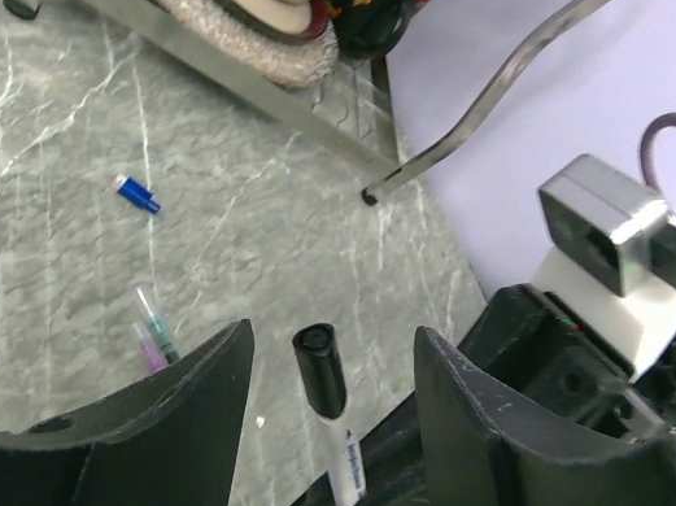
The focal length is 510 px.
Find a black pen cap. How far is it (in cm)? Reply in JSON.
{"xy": [317, 349], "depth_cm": 13.9}
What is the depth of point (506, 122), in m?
0.70
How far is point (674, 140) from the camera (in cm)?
59.3
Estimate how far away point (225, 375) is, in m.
0.12
